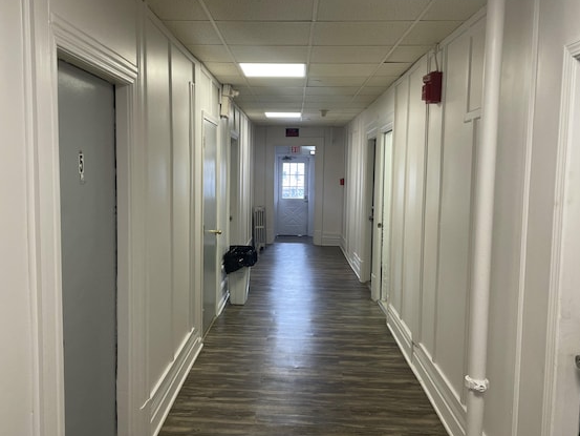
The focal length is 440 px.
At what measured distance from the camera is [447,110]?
2.94 meters

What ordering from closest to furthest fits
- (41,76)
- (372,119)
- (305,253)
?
(41,76) → (372,119) → (305,253)

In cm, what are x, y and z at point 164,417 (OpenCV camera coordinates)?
(-81, 128, 281)

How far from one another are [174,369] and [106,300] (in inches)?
47.6

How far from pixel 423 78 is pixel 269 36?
3.81 ft

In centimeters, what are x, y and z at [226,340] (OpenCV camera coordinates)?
(-61, 116, 415)

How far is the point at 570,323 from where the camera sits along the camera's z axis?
169cm

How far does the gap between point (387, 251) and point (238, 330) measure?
193 cm

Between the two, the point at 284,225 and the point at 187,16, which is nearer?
the point at 187,16

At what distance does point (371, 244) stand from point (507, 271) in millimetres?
4307

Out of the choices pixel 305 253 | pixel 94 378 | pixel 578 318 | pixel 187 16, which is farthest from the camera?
pixel 305 253

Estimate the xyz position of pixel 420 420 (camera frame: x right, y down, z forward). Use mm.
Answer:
(843, 1314, 2883)

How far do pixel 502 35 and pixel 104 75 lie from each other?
1.79 m

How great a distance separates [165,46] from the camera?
2.78 m

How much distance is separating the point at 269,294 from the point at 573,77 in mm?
4539

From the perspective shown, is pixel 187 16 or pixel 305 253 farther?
pixel 305 253

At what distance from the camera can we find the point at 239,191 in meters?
6.41

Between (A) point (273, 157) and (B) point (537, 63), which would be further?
(A) point (273, 157)

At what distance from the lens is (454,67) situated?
2.80 metres

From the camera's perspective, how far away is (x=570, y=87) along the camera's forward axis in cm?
163

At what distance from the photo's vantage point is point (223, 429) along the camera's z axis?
272 centimetres

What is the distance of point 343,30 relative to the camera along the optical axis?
283cm

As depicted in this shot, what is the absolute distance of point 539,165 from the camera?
1822 millimetres
